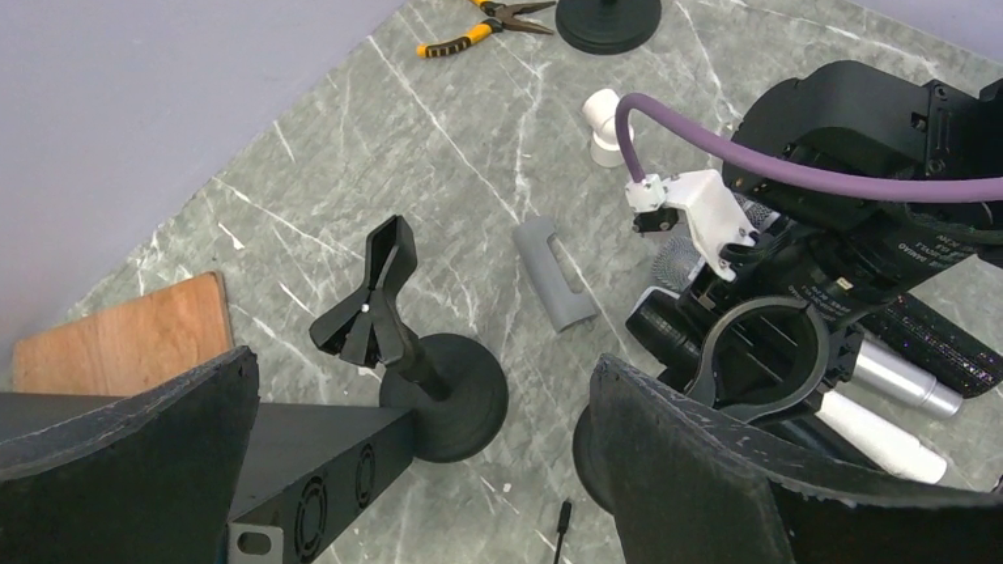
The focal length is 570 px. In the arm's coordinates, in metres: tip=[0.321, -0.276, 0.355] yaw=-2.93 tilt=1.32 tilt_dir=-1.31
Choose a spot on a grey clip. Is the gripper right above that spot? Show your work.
Grey clip: at (569, 305)
Going straight down, the gripper lands at: (504, 490)
Error right in the picture: about 0.060 m
Error up in the picture: about 0.147 m
Picture right, in the arm's axes = (cos(yaw), sin(yaw)) = (cos(-2.93), sin(-2.93)) = (-0.978, -0.210)
Picture up, in the arm's axes = (-sin(yaw), cos(yaw)) = (0.210, -0.978)
Move = error right * picture right + error up * picture up = 0.060 * (-0.978, -0.210) + 0.147 * (0.210, -0.978) = (-0.028, -0.156) m
New position = tip + move = (0.321, -0.276) + (-0.028, -0.156) = (0.293, -0.432) m
Length of the move = sqrt((-0.028)^2 + (-0.156)^2) = 0.158 m
Lined up (within 0.02 m)? 0.158 >= 0.02, so no
